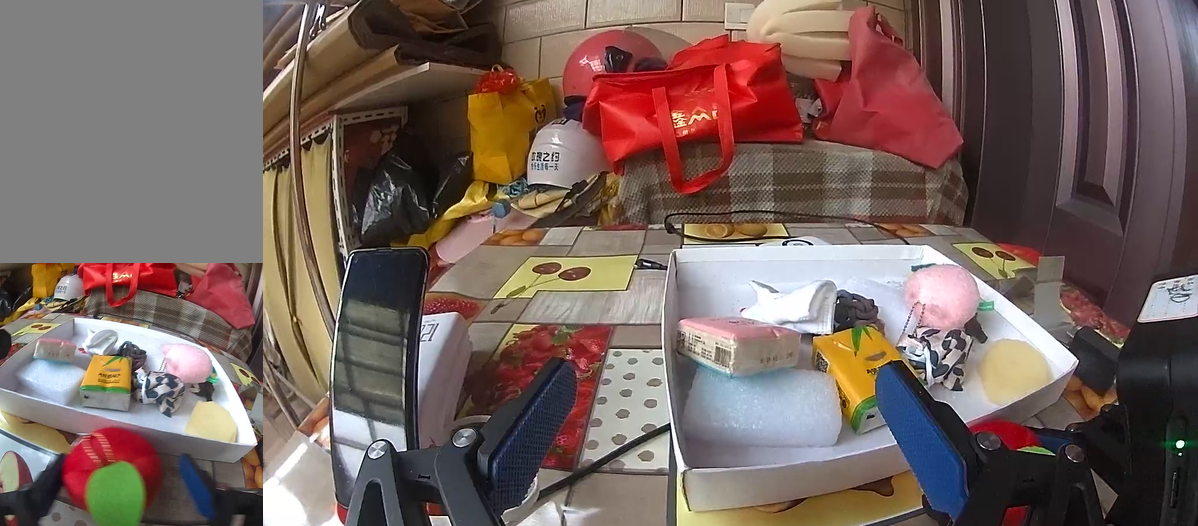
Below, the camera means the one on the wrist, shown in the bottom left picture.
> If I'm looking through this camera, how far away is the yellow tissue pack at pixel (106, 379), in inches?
Depth: 6.1 in.
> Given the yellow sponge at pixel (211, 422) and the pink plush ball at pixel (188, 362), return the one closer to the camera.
That's the yellow sponge.
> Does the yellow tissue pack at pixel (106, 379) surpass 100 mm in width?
No.
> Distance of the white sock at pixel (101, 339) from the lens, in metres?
It's roughly 0.186 m from the lens.
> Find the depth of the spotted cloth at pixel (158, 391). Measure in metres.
Its depth is about 0.158 m.
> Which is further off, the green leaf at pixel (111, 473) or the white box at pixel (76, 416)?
I'd go with the white box.
